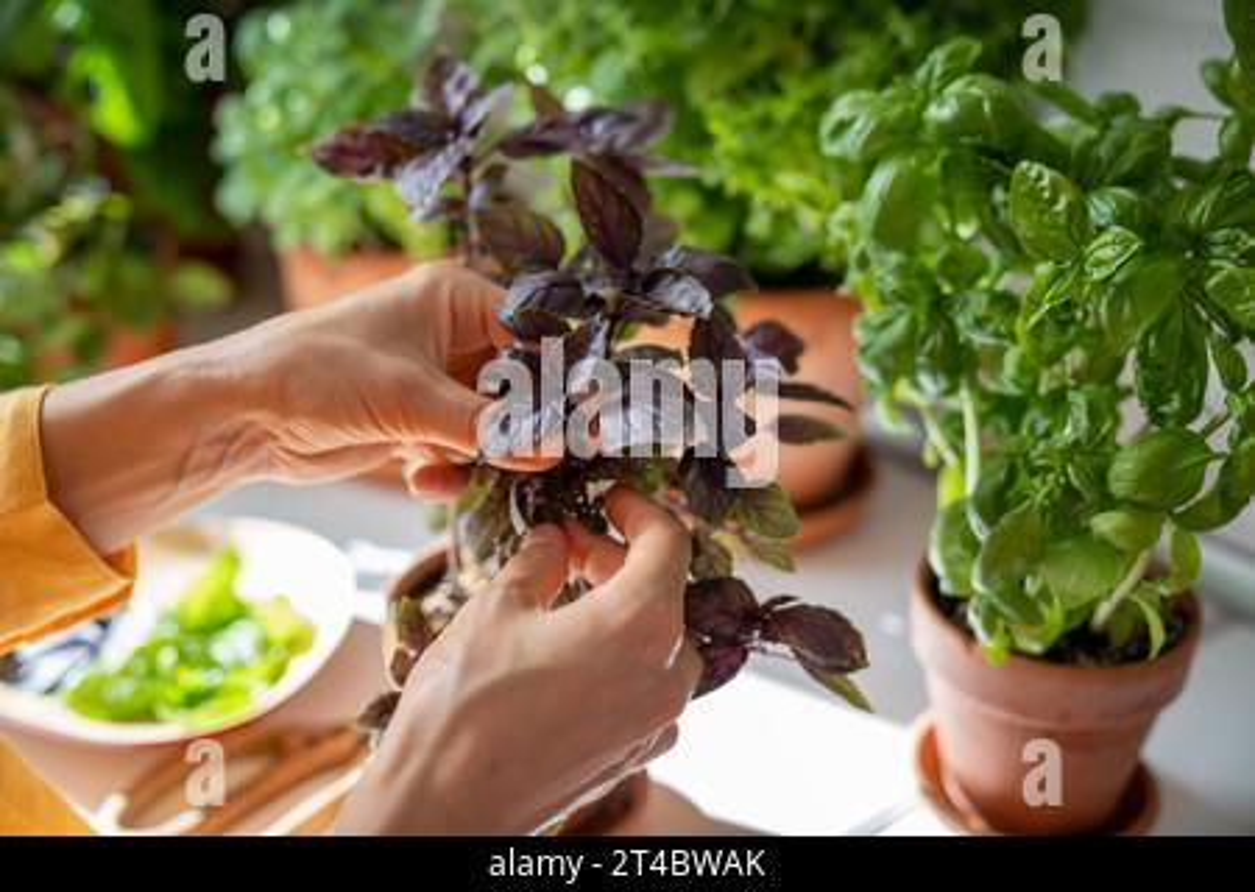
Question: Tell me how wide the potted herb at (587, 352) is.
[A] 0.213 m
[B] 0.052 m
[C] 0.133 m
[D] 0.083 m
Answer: A

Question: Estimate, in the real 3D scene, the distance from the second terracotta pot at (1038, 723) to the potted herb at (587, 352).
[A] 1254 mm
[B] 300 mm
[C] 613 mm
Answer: B

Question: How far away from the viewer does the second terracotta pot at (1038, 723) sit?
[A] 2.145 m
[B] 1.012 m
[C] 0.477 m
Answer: B

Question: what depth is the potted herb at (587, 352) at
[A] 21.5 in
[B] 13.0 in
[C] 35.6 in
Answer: C

